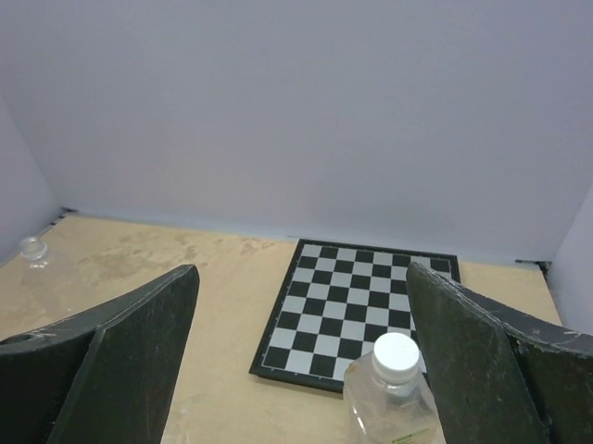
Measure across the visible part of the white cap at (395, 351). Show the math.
Physical size ≈ 4.2 cm
Edges: (395, 333), (395, 384)
Apparent size = 384 - 333 = 51 px
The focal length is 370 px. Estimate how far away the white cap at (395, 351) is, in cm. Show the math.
Depth = focal length × physical size / apparent size = 370 × 4.2 / 51 = 30.5 cm
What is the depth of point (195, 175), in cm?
80.0
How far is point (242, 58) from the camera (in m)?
0.624
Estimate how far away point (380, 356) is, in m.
0.309
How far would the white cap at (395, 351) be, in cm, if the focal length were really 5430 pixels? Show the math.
Depth = focal length × physical size / apparent size = 5430 × 4.2 / 51 = 447.2 cm
